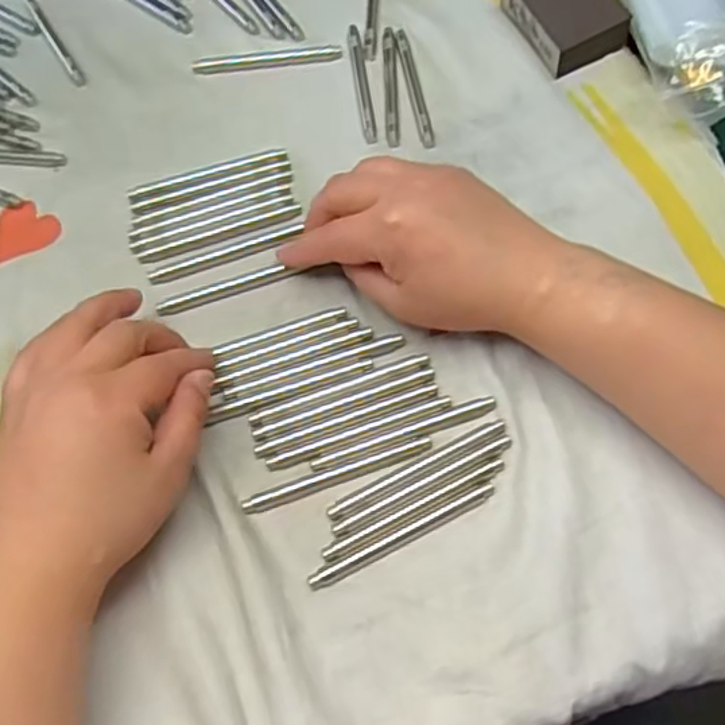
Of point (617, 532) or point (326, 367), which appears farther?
point (326, 367)

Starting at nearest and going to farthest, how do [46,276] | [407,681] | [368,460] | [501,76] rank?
[407,681] → [368,460] → [46,276] → [501,76]

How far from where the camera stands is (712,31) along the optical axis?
42.4 centimetres

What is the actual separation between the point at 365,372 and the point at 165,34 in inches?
11.15

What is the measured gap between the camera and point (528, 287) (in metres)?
0.35

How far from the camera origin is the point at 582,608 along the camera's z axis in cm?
33.4

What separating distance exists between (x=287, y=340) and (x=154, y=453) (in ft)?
0.34

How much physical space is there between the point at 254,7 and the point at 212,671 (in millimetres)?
412

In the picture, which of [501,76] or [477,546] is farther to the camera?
[501,76]

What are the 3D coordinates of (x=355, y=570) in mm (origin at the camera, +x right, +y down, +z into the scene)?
(-3, 94, 346)

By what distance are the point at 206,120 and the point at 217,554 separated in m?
0.27

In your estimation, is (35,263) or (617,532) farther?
(35,263)

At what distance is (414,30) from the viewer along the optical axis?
1.634 feet

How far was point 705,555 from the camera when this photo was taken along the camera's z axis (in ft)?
1.13

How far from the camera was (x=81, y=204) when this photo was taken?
17.59 inches

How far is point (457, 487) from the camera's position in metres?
0.36

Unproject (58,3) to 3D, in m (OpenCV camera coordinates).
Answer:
(-0.207, -0.245, 0.524)

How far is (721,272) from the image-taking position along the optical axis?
40.6 centimetres

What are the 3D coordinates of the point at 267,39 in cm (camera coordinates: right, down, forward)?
(-6.2, -21.0, 50.1)

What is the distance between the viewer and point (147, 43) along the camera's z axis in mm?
503

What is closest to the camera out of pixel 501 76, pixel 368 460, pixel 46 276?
pixel 368 460

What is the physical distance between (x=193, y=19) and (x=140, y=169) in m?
0.13
